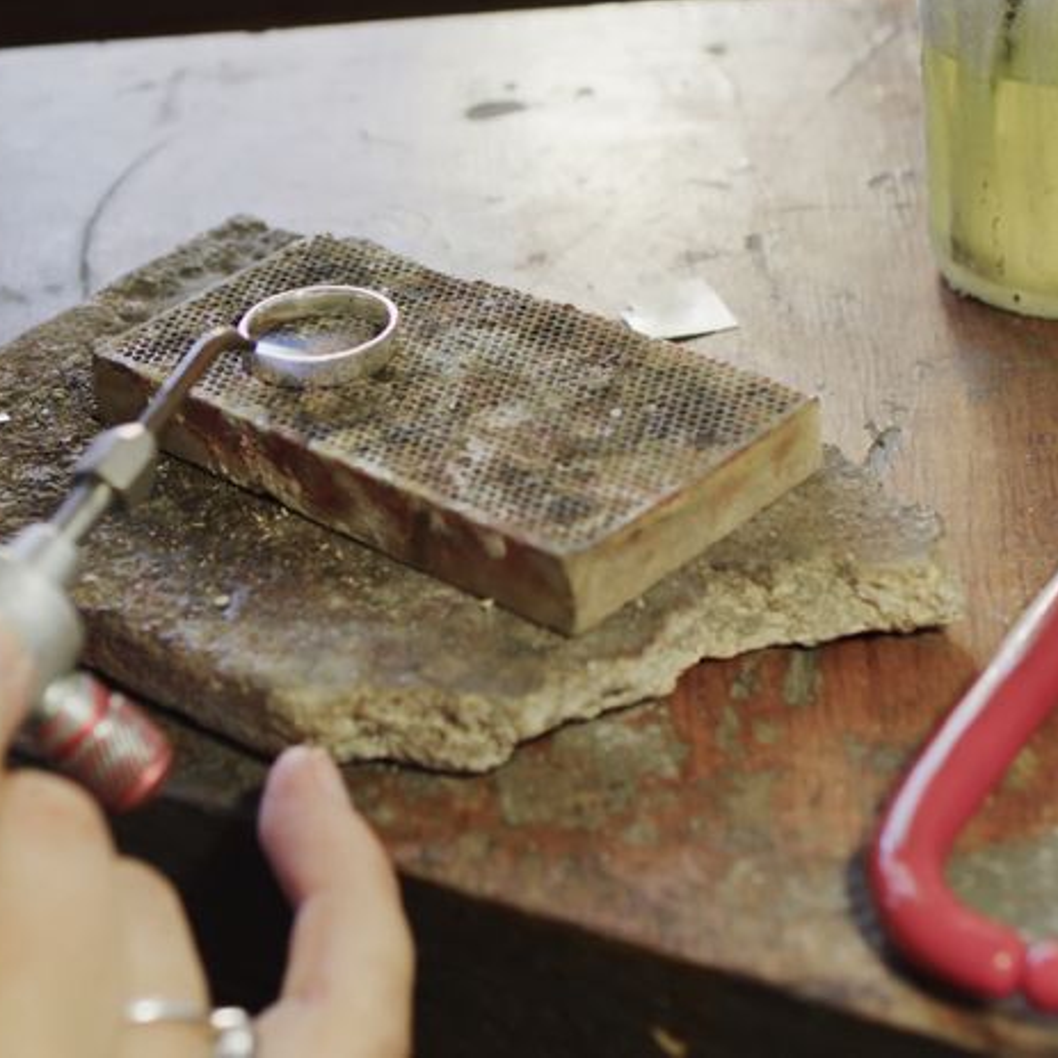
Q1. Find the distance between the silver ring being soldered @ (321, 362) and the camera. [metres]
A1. About 0.453 metres

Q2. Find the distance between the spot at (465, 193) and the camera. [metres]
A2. About 0.573 metres

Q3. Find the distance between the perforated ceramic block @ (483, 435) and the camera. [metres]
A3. About 0.444 metres

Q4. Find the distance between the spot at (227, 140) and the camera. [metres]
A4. About 0.602 metres

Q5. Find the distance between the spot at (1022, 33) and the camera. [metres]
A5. About 0.489 metres

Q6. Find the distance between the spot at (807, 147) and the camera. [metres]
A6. About 0.576 metres

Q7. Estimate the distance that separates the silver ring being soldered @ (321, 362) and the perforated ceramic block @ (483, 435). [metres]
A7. About 0.025 metres

